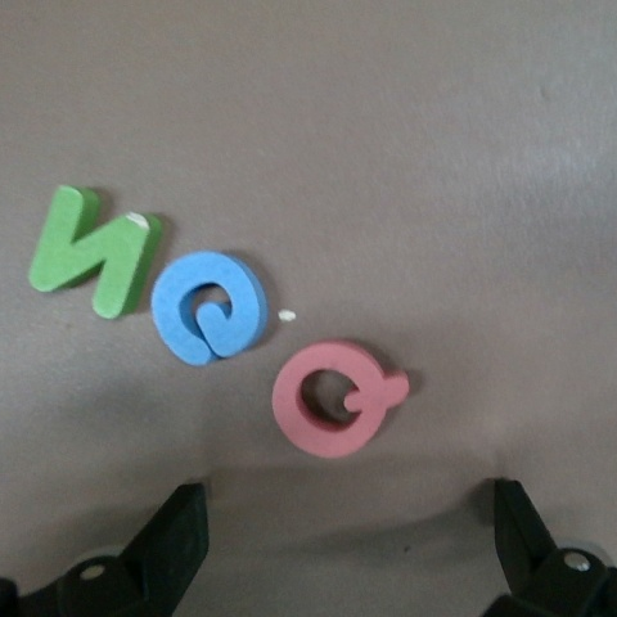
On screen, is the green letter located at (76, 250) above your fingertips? Yes.
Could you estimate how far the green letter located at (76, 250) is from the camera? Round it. The depth is 14 centimeters.
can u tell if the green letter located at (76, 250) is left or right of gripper Left, no doubt.
